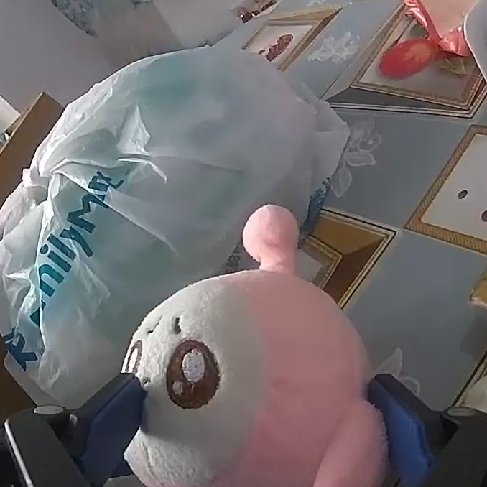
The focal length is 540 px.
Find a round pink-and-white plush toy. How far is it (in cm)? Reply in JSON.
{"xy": [266, 396], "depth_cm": 12.1}
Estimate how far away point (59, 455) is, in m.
0.08
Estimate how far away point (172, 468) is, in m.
0.12
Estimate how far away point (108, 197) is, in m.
0.26
